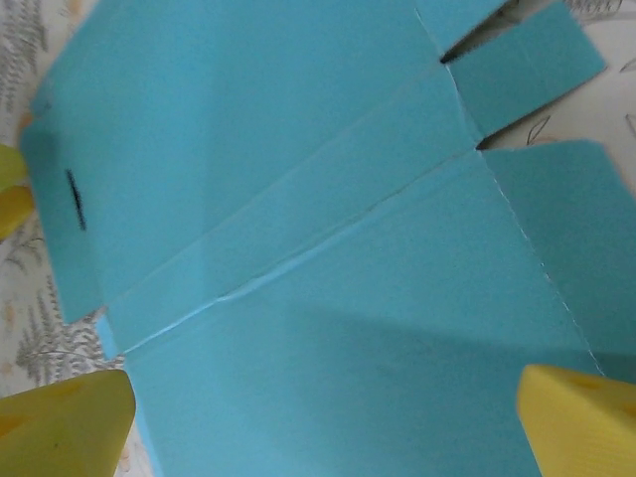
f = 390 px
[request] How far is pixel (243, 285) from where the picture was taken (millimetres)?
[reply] 162
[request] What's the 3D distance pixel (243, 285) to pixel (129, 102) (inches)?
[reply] 4.6
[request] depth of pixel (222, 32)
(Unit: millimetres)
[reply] 166
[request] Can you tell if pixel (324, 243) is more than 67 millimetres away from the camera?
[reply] yes
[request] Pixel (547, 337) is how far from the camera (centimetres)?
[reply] 10.6
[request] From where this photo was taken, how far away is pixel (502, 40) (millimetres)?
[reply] 109
